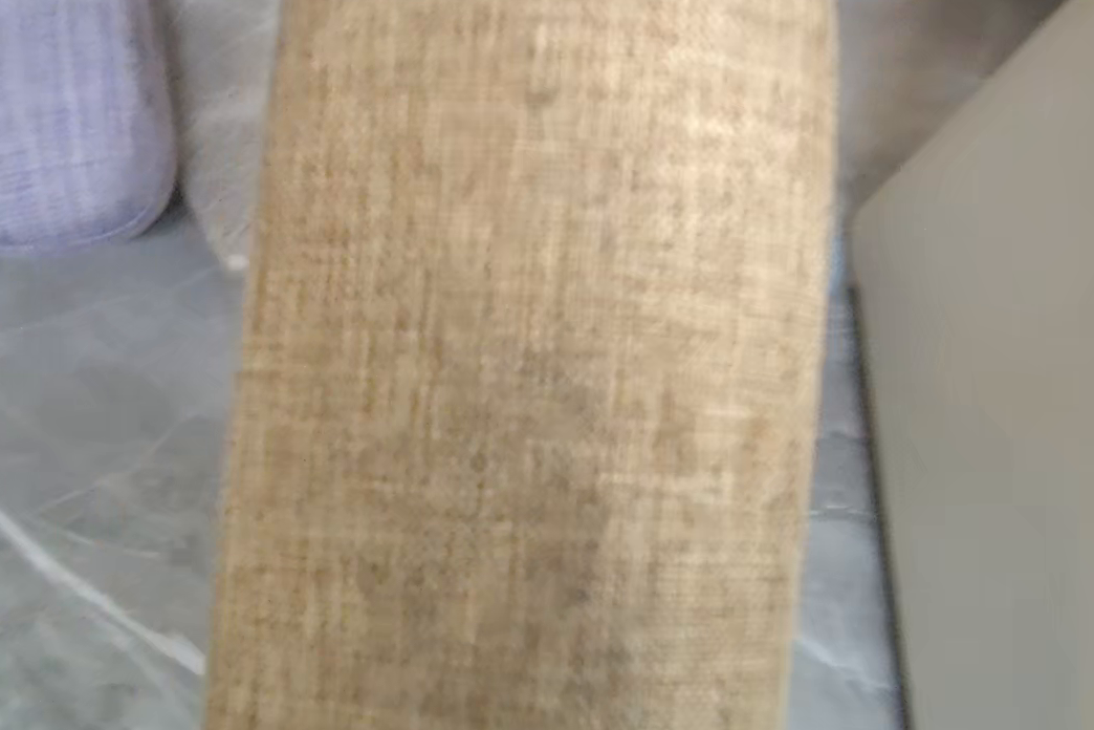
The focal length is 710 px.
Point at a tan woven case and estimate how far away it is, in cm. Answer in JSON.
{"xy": [534, 313], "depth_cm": 6.2}
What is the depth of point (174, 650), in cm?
18.7
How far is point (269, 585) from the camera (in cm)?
6.7
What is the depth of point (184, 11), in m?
0.196
